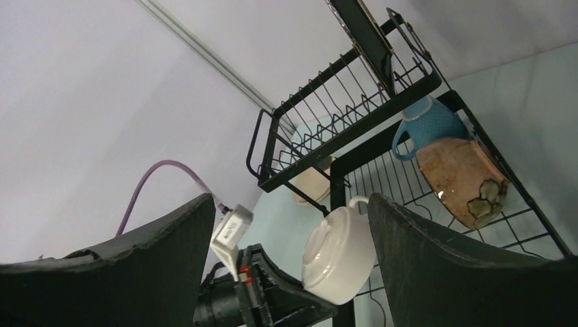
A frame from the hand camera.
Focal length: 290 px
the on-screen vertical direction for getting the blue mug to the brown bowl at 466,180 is down
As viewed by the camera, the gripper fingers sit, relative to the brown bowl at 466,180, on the left.
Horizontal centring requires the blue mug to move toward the left.
